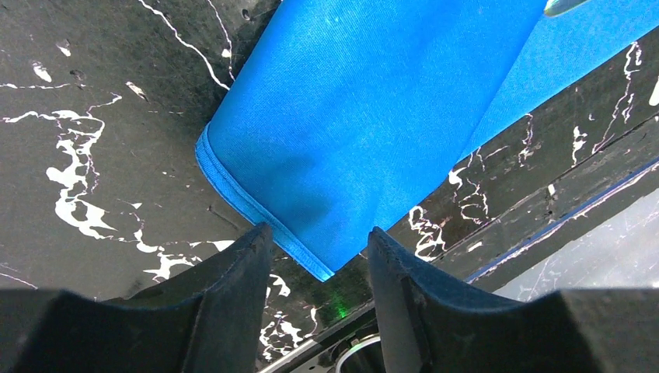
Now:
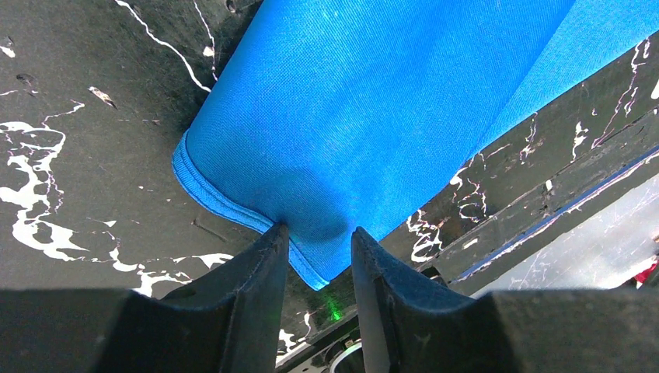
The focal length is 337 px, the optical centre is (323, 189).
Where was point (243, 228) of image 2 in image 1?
hidden
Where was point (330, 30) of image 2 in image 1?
[332, 33]
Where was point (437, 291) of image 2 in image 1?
on the gripper
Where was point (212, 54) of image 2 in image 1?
[229, 55]
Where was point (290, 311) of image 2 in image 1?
[296, 304]
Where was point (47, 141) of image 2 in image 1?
[90, 127]
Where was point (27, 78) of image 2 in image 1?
[78, 73]
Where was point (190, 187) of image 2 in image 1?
[209, 173]
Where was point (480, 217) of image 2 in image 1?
[482, 218]
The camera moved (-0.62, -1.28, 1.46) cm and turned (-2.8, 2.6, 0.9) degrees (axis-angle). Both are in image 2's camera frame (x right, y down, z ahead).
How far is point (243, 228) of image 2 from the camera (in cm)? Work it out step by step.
In image 1: hidden, so can't triangulate
Depth ≈ 17.0 cm
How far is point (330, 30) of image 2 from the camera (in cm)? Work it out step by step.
In image 1: (332, 33)
Lens distortion: small
Without the rotation = (332, 33) rotated by (2.8, -2.6, -0.9) degrees = (314, 13)
Parallax in y = 13 − 30 = -17 px
Pixels from centre = 13 − 189 = -176 px
Depth = (focal length × move down − pixels from centre × move ahead) / parallax = (337 × (-1.28) − (-176) × 1.46) / (-17) = (-431.36 − (-256.96)) / (-17) = -174.4 / (-17) = 10.3 cm
